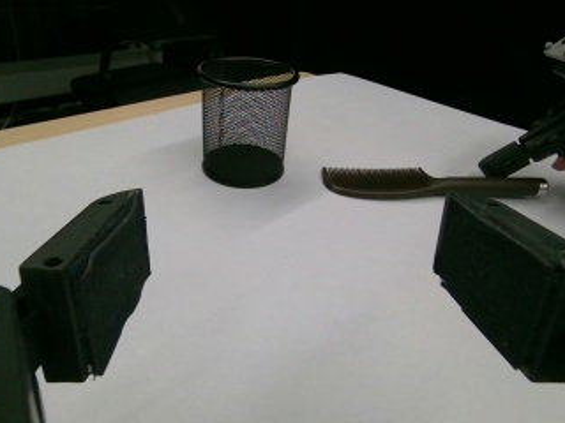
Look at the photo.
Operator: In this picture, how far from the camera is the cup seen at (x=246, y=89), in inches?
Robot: 12.0 in
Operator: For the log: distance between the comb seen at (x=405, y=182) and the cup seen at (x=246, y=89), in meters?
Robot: 0.181 m
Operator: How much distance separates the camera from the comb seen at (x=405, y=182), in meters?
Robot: 0.374 m
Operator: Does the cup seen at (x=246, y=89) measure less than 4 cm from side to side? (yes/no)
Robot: no
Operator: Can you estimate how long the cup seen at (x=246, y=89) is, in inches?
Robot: 5.0 in
